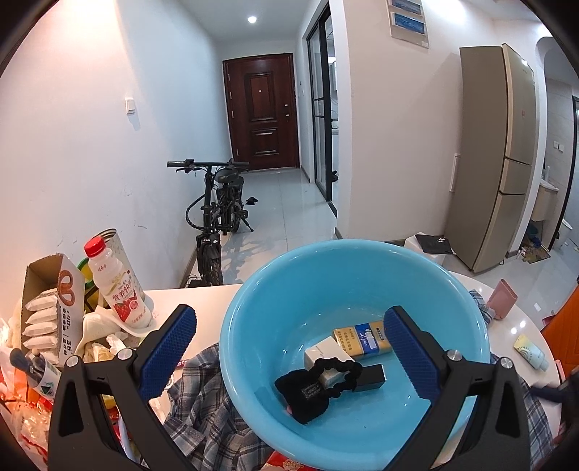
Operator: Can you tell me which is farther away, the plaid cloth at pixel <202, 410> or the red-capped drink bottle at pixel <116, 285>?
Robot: The red-capped drink bottle
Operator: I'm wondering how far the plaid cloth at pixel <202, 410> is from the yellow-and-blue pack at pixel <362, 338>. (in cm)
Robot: 23.9cm
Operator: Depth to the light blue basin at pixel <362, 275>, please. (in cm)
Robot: 32.8cm
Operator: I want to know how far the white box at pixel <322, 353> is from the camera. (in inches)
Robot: 9.5in
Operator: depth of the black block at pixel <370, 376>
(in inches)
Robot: 9.0in
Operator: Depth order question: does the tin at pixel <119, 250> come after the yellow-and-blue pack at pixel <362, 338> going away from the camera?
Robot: Yes
